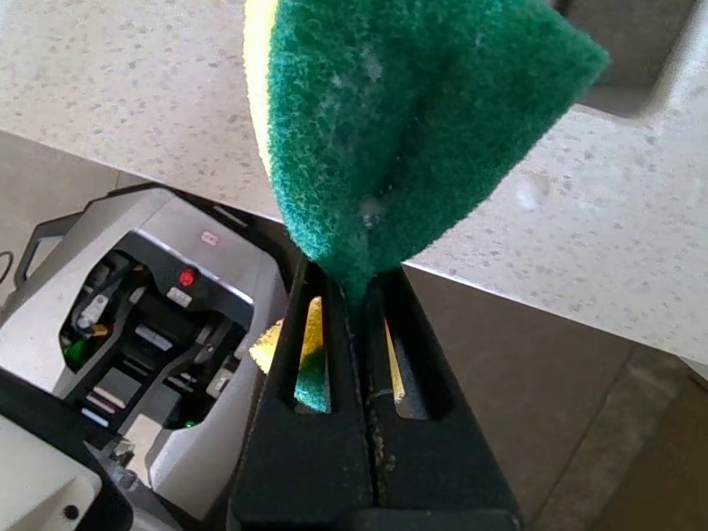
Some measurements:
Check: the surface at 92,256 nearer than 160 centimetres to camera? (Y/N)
Y
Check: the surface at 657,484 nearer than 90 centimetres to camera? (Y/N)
N
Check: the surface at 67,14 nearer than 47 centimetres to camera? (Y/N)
Y
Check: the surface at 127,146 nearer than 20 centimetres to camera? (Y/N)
N
